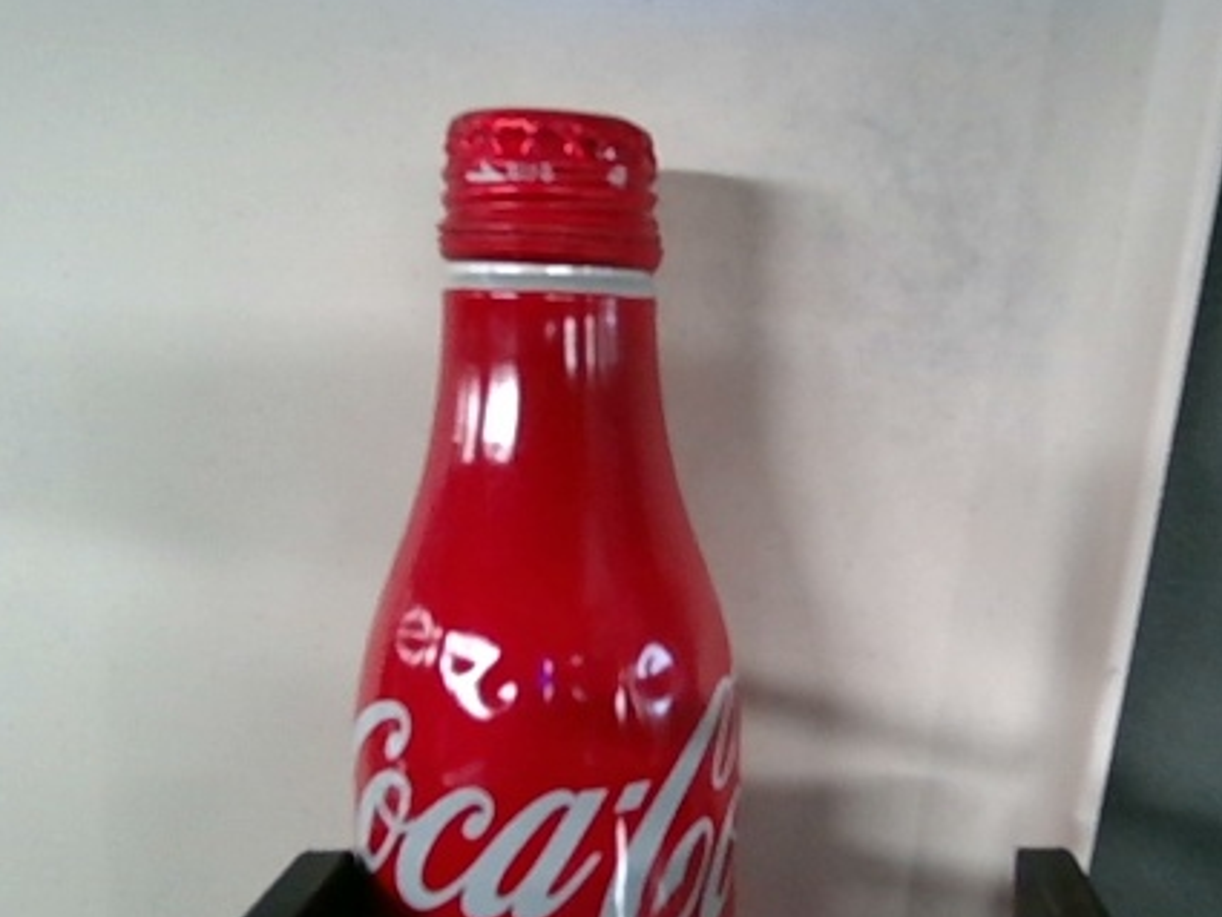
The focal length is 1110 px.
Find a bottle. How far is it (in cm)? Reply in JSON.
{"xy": [544, 711], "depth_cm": 13.0}
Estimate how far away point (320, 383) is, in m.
0.190
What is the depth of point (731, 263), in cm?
17.6
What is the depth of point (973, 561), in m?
0.176
